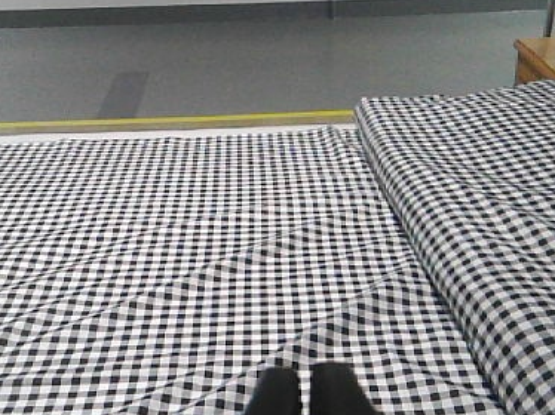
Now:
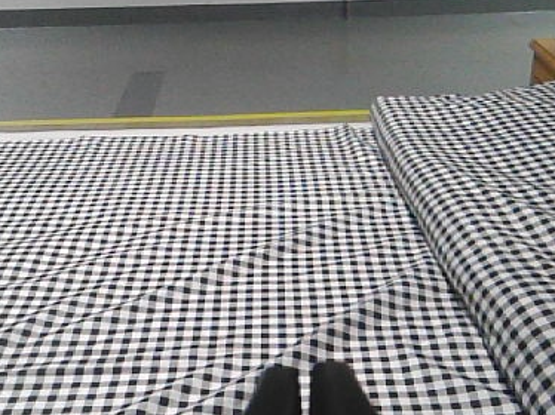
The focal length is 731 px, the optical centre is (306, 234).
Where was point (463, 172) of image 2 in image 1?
[447, 174]
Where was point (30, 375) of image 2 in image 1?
[6, 386]
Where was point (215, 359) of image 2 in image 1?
[196, 367]
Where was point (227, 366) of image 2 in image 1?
[208, 374]
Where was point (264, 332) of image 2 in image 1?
[247, 338]
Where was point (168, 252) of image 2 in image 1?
[149, 257]
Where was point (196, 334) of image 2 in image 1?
[177, 341]
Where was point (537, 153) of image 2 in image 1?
[521, 154]
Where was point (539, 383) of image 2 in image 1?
[523, 388]
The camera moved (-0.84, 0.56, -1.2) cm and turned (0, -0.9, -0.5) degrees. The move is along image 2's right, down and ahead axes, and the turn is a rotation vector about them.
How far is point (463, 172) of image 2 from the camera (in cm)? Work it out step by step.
Same point in image 1: (447, 174)
Lens distortion: small
With the camera's turn undone = (447, 174) rotated by (0, 0.9, 0.5) degrees = (459, 175)
Parallax in x = 459 − 463 = -4 px, too small to triangulate
Depth ≈ 111.8 cm
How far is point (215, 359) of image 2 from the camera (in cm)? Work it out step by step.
Same point in image 1: (196, 367)
Lens distortion: small
With the camera's turn undone = (196, 367) rotated by (0, 0.9, 0.5) degrees = (207, 366)
Parallax in x = 207 − 215 = -8 px, too small to triangulate
Depth ≈ 84.9 cm
